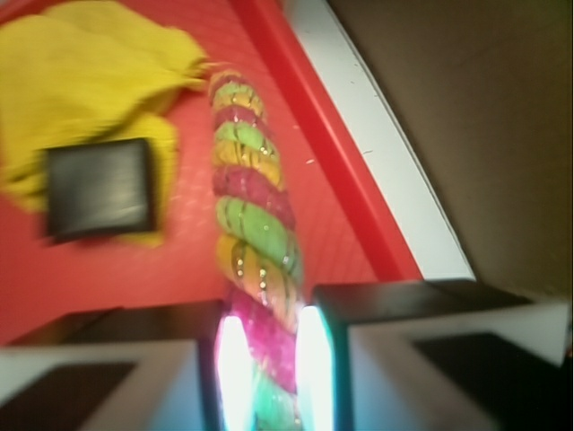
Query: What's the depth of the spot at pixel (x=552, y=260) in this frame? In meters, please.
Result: 0.134 m, roughly.
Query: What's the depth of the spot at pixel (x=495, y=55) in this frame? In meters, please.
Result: 0.112 m, roughly.
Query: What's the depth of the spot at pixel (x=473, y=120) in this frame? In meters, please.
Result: 0.137 m, roughly.
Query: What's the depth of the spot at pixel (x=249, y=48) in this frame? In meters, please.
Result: 0.161 m, roughly.
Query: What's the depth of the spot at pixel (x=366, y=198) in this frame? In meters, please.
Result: 0.152 m, roughly.
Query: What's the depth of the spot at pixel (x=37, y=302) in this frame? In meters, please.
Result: 0.138 m, roughly.
